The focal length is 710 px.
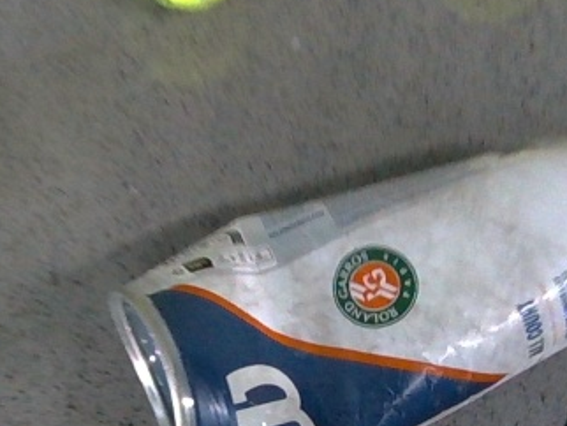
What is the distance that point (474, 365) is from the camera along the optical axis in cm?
25.4

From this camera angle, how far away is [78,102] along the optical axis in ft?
1.108

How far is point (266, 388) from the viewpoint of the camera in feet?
0.764

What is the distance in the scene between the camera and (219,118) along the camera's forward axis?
342 mm

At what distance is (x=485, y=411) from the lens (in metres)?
0.295

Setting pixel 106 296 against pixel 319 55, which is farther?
pixel 319 55

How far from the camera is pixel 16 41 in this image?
35.0cm

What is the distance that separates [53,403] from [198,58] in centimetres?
18.2

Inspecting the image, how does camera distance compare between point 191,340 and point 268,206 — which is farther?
point 268,206

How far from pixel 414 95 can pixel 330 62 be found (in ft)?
0.147

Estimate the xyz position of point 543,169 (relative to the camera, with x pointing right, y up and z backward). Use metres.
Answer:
(0.099, 0.016, -0.283)

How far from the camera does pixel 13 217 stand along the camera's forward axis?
308 millimetres

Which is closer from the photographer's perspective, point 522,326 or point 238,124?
point 522,326

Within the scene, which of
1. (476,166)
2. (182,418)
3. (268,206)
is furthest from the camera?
(268,206)

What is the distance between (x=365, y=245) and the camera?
0.853ft

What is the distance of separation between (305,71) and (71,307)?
0.537ft

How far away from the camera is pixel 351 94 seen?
1.169ft

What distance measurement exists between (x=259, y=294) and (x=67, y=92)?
0.526ft

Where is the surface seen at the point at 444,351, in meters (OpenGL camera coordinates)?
(0.056, -0.049, -0.250)

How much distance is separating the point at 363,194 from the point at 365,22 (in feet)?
0.421

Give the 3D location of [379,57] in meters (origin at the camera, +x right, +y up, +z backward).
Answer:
(0.047, 0.078, -0.367)

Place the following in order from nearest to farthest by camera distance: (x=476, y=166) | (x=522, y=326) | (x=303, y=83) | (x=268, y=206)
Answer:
(x=522, y=326) < (x=476, y=166) < (x=268, y=206) < (x=303, y=83)

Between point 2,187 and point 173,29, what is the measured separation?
119 millimetres
